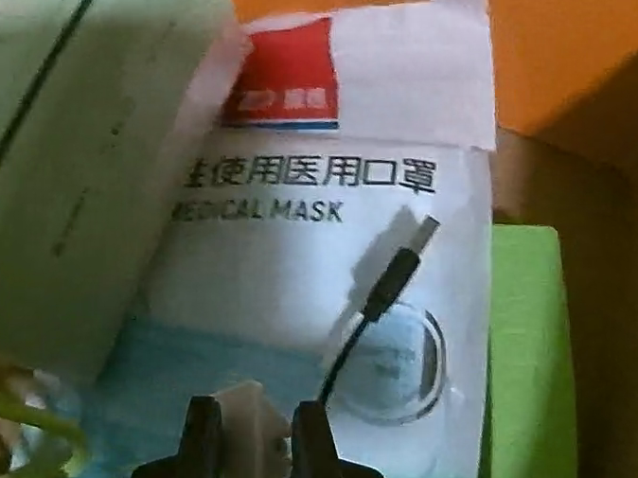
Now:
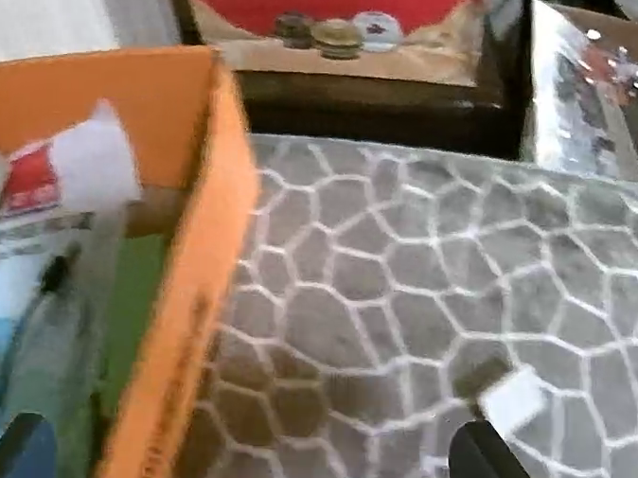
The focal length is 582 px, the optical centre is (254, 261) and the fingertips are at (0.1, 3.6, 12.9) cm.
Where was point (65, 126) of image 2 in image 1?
out of view
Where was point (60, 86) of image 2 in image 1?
out of view
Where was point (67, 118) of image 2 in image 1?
out of view
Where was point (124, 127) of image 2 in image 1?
[492, 26]
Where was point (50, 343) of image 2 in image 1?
[373, 407]
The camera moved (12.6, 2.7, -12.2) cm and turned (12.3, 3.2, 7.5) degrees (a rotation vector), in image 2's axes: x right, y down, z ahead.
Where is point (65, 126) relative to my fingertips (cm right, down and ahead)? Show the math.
Match in image 1: out of view, so can't triangulate
Depth by eye: about 31.1 cm
Right of the camera: about -10.7 cm
Down from the camera: about -7.6 cm
Offset = (right, down, depth) - fingertips = (-10.7, -7.6, 31.1) - (0.1, 3.6, 12.9) = (-10.8, -11.2, 18.2) cm
Is that point where the fingertips would close? no
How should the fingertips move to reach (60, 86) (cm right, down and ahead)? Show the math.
Match in image 1: out of view, so can't triangulate
Depth by eye: about 29.1 cm
Right of the camera: about -10.5 cm
Down from the camera: about -9.4 cm
Offset = (right, down, depth) - fingertips = (-10.5, -9.4, 29.1) - (0.1, 3.6, 12.9) = (-10.6, -13.0, 16.2) cm
Is that point where the fingertips would close? no
